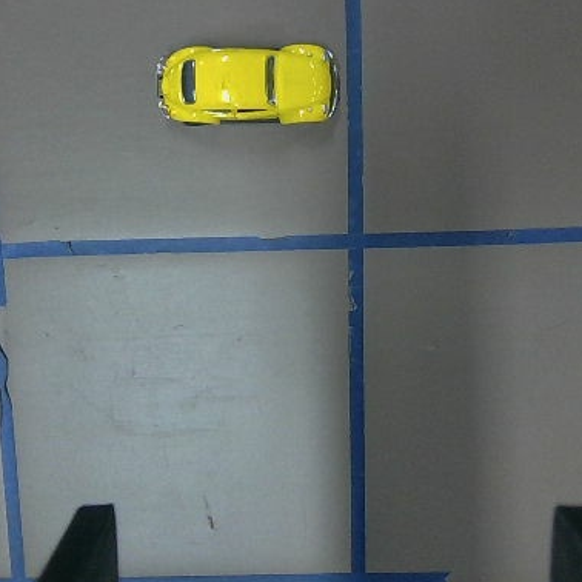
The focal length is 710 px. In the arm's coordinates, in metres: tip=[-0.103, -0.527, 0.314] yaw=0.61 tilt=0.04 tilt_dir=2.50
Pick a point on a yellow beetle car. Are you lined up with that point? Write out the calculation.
Yellow beetle car: pixel (205, 83)
Where the gripper would land: (301, 315)
Offset right in the image ≈ -0.056 m
Offset up in the image ≈ 0.147 m
Image right, in the arm's axes = (cos(yaw), sin(yaw)) = (cos(0.61), sin(0.61)) = (0.820, 0.573)
Image up, in the arm's axes = (-sin(yaw), cos(yaw)) = (-0.573, 0.820)
Move = offset right · image right + offset up · image up = -0.056 · (0.820, 0.573) + 0.147 · (-0.573, 0.820) = (-0.130, 0.088) m
Target = tip + move = (-0.103, -0.527) + (-0.130, 0.088) = (-0.233, -0.439) m
Distance to move = √((-0.130)² + 0.088²) = 0.157 m
Lined up (within 0.02 m)? 0.157 ≥ 0.02, so no
